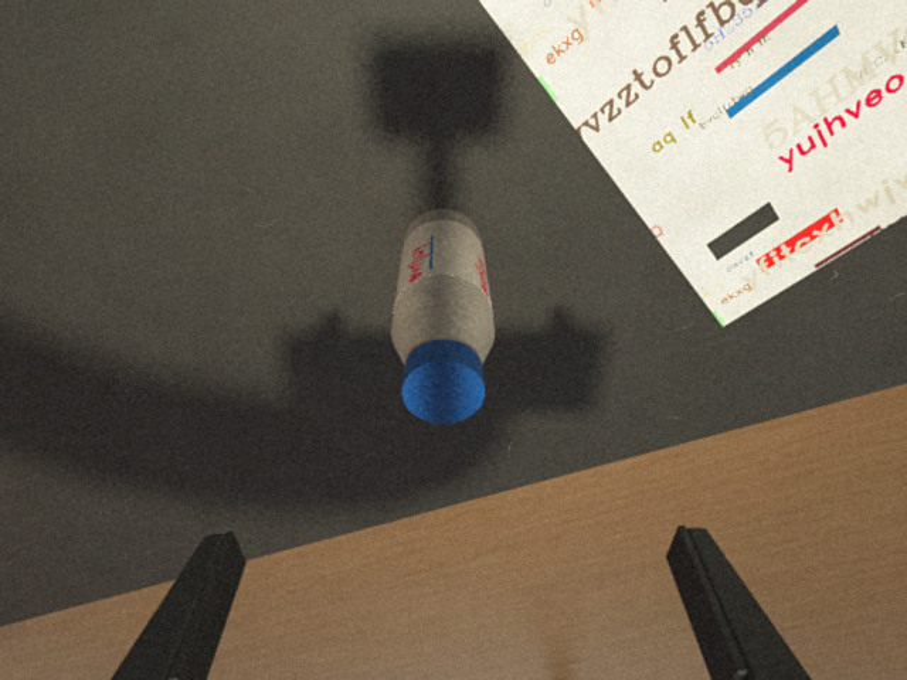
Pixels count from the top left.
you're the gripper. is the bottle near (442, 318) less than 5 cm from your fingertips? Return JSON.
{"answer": false}
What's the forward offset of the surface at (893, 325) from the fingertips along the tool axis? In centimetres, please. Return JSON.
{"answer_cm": 19.1}
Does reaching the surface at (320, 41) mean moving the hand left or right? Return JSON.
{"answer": "left"}
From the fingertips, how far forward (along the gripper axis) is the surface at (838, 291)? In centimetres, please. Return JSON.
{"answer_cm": 19.1}
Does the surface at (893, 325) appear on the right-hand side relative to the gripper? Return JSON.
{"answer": true}
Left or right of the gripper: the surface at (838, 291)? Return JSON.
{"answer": "right"}
